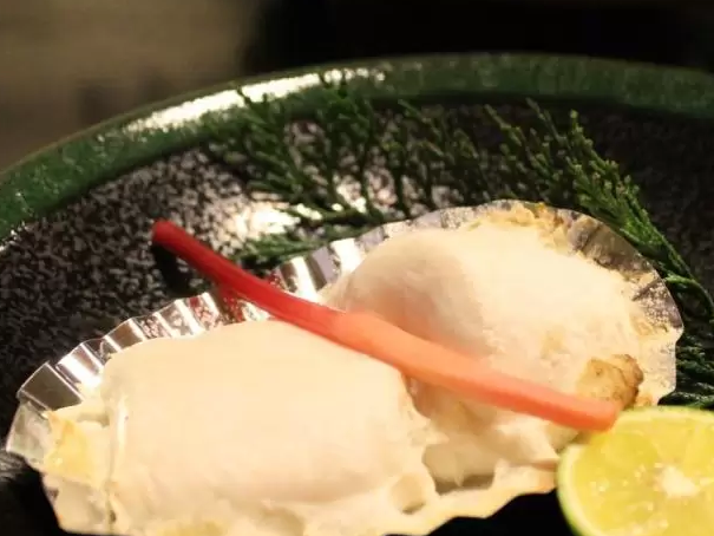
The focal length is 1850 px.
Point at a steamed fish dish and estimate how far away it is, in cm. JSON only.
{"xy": [345, 412], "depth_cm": 30.4}
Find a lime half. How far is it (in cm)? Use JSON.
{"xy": [682, 497], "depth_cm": 29.2}
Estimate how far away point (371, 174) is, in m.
0.390
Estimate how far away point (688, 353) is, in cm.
34.0
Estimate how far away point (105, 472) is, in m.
0.300
